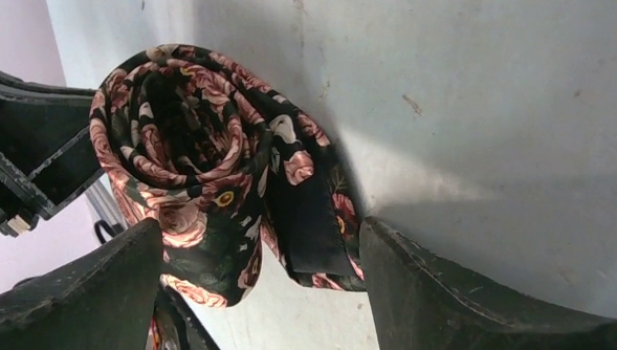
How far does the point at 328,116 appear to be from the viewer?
155 millimetres

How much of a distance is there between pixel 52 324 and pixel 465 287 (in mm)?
74

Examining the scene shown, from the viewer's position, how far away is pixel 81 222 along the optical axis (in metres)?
0.733

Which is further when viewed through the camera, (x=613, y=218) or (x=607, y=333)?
(x=613, y=218)

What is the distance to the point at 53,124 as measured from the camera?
0.223 m

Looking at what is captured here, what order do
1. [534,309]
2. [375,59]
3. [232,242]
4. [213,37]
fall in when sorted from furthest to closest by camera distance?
[213,37], [232,242], [375,59], [534,309]

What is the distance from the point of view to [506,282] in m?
0.119

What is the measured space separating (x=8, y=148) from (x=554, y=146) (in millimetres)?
234

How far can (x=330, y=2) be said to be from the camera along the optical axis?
138mm

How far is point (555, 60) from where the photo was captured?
0.307ft

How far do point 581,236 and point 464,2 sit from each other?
0.185 ft

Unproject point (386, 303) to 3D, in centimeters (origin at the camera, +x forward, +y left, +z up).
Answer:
(12.2, -2.0, -3.4)

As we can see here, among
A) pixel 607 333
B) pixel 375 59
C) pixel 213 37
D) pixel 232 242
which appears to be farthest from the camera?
pixel 213 37

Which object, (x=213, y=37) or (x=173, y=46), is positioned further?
(x=213, y=37)

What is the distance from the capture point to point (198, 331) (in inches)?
15.01

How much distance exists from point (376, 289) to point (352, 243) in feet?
0.082

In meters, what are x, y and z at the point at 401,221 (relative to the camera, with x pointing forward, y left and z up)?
(0.142, -0.028, -0.014)

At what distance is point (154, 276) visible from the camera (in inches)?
5.25

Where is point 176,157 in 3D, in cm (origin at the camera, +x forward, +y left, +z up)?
(17.7, 5.3, 0.7)

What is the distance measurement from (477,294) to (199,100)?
133mm

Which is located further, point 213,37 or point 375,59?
point 213,37

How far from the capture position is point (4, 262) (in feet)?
2.203

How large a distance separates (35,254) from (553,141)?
0.794 metres
